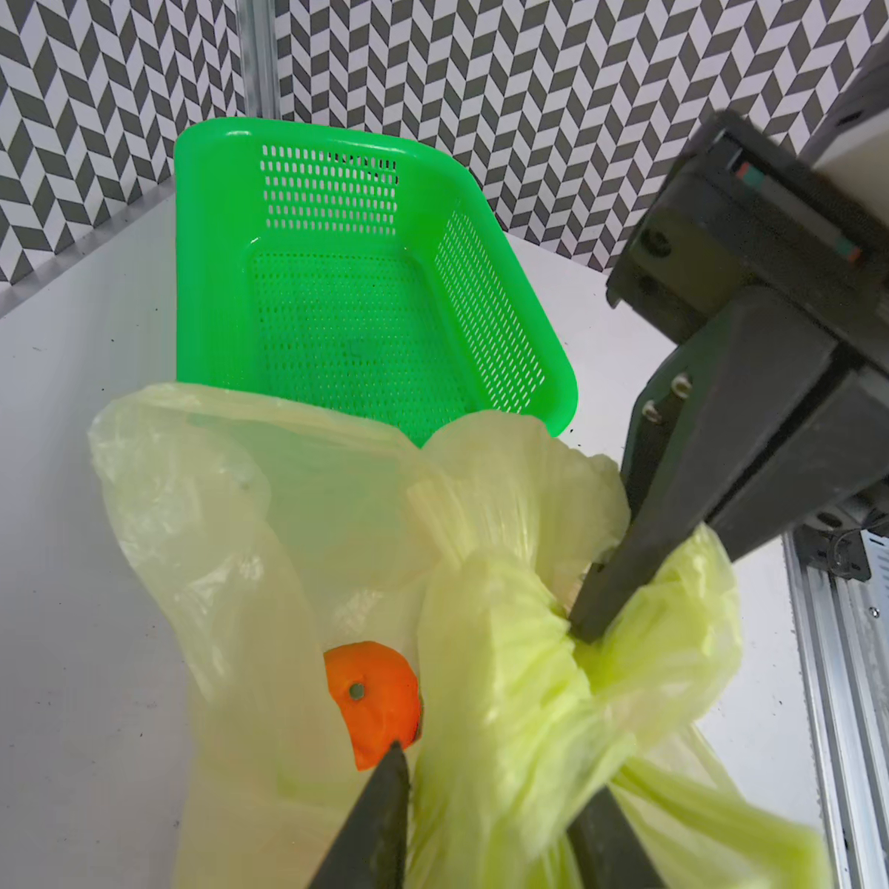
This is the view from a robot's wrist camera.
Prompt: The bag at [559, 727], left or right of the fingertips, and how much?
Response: Something like 1.5 cm to the right.

